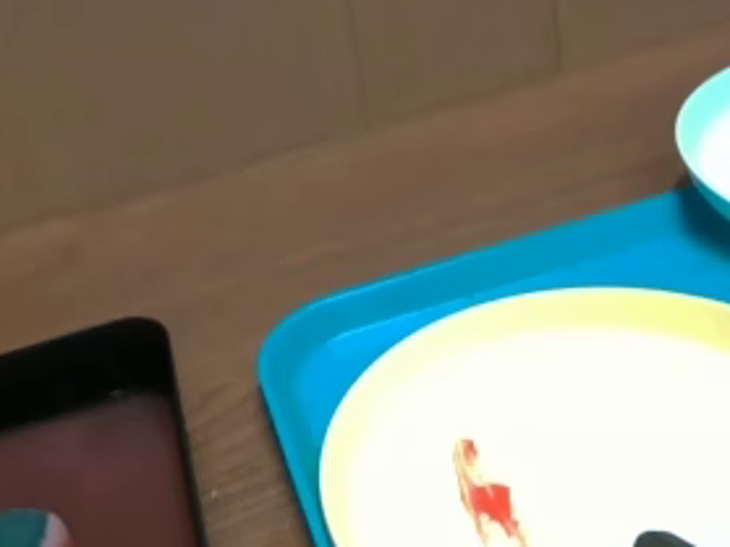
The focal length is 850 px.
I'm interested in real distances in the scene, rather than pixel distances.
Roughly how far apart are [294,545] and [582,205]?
0.262 m

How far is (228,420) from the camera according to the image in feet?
1.231

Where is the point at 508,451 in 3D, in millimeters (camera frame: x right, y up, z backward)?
(52, -67, -333)

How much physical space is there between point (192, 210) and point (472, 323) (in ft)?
0.843

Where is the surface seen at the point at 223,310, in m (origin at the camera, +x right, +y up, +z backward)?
(-0.077, -0.020, -0.453)

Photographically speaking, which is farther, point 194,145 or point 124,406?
point 194,145

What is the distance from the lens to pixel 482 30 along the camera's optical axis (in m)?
0.636

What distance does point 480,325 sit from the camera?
375 mm

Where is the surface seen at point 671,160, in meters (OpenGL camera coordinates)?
(0.167, 0.063, -0.512)

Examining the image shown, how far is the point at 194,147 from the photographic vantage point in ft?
2.008

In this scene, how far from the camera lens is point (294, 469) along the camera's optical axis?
0.330 metres

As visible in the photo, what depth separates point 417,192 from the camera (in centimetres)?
53.2

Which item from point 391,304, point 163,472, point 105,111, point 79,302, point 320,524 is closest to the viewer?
point 320,524

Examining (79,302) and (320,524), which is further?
(79,302)

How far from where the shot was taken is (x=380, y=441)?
336 millimetres

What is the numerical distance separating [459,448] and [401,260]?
0.152 meters

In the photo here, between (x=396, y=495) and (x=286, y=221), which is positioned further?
(x=286, y=221)

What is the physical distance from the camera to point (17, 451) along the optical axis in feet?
1.222

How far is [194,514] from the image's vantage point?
1.048 feet

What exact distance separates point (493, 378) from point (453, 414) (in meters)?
0.025

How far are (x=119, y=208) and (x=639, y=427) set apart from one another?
38.8cm

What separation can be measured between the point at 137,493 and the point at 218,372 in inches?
3.24

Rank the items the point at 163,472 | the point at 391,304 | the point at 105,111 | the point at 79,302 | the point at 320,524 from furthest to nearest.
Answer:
the point at 105,111
the point at 79,302
the point at 391,304
the point at 163,472
the point at 320,524
